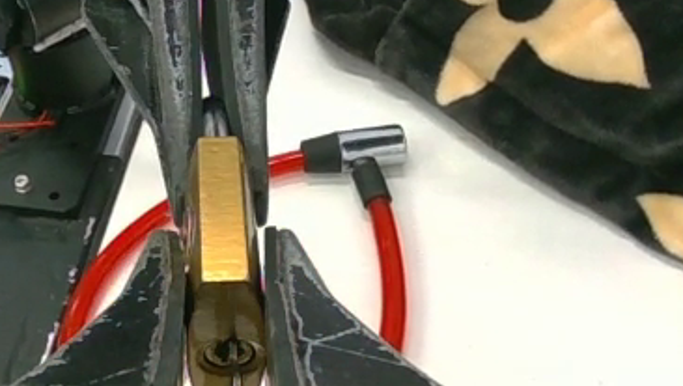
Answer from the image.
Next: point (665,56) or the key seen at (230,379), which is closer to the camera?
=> The key seen at (230,379).
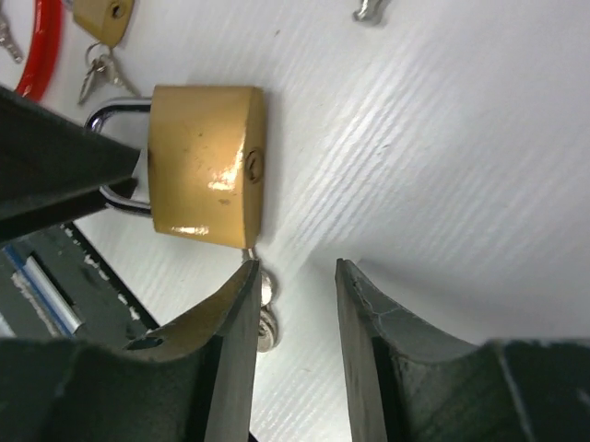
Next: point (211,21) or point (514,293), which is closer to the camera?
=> Point (514,293).
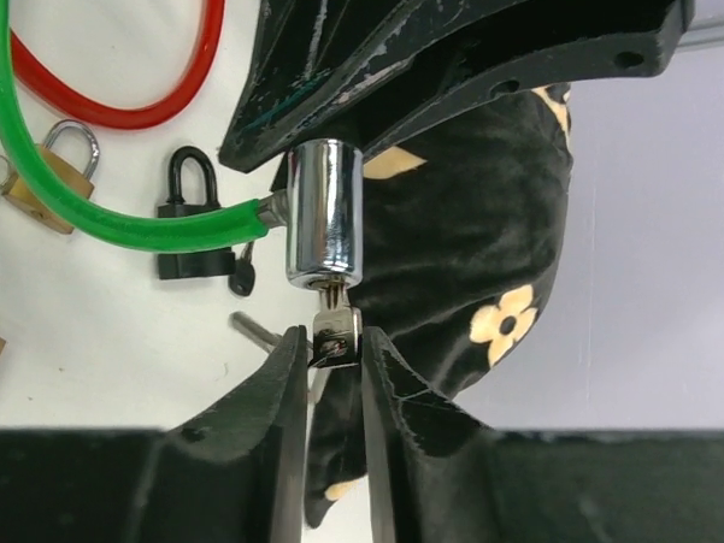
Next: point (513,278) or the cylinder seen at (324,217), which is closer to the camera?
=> The cylinder seen at (324,217).
